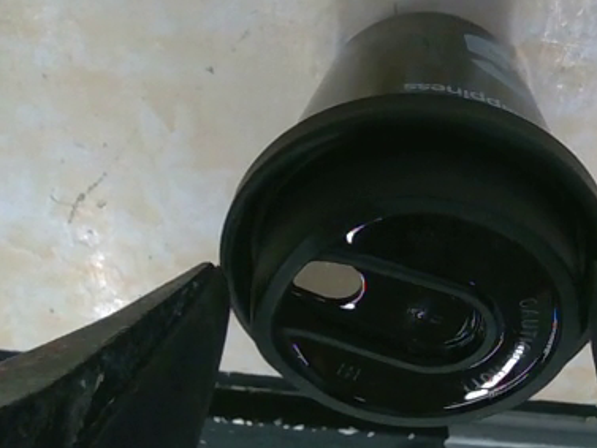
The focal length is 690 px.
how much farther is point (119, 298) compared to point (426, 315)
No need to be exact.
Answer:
172 mm farther.
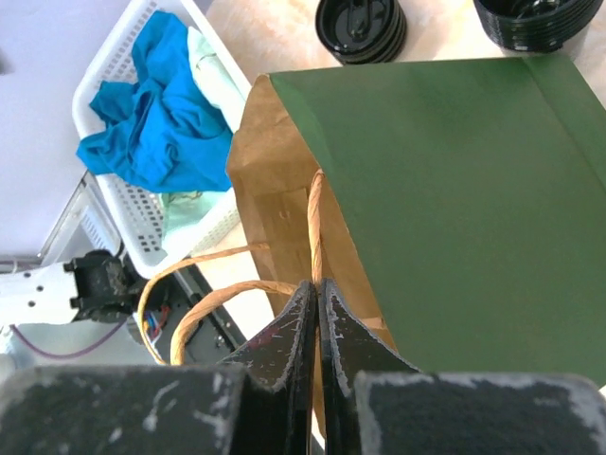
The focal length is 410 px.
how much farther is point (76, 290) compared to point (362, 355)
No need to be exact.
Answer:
439 mm farther.
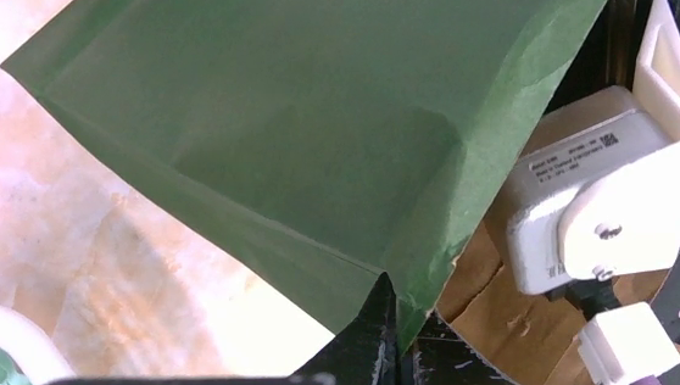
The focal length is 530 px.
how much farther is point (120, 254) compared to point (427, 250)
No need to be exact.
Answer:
226 mm farther.
